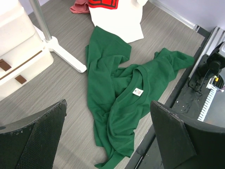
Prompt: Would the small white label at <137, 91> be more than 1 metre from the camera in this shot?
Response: Nope.

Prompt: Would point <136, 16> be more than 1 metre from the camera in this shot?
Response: Nope.

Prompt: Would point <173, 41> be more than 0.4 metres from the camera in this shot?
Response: Yep.

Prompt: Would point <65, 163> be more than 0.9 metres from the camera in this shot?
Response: Nope.

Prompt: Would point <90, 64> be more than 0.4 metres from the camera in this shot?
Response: Yep.

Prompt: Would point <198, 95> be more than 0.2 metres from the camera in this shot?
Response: Yep.

